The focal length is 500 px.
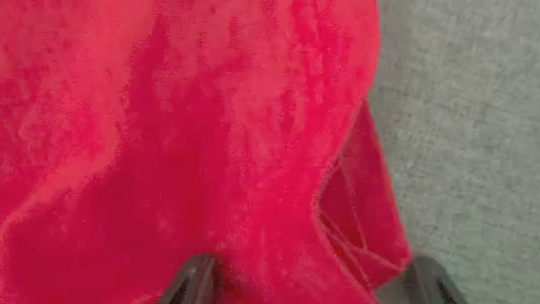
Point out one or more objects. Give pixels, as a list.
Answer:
- shorts (23, 95)

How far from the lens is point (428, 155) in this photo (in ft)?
0.31

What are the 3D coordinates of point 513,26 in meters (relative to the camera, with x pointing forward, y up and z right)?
(0.098, 0.025, 0.048)

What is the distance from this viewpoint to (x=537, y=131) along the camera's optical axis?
0.309 feet

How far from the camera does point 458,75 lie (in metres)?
0.10

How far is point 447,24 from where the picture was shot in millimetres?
100

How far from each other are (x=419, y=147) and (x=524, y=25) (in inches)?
1.24

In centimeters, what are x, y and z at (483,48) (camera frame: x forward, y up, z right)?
(9.8, 2.0, 4.2)

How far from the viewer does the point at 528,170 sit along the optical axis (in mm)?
93

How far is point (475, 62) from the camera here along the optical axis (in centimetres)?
9.8

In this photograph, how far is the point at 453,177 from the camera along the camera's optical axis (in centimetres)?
9.4

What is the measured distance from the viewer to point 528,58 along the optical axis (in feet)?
0.32
